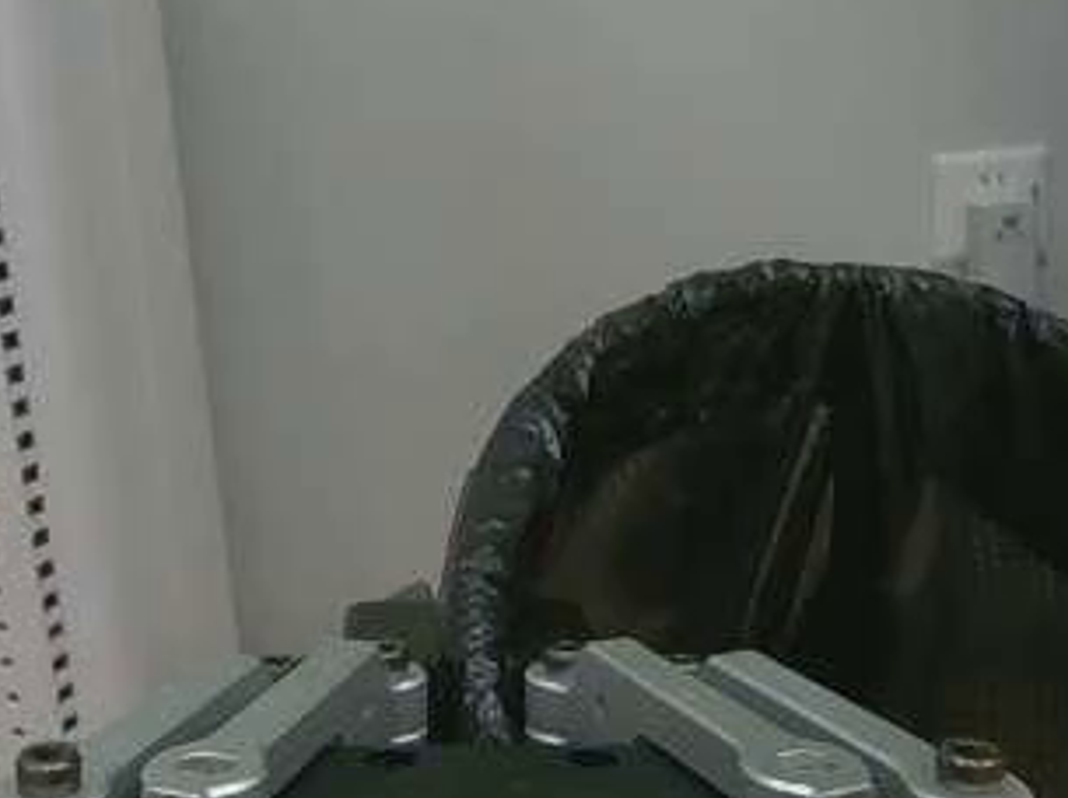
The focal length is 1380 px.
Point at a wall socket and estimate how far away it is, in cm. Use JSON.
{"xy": [989, 194], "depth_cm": 104.2}
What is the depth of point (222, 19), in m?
1.047
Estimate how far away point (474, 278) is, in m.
1.085
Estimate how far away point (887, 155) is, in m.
1.050
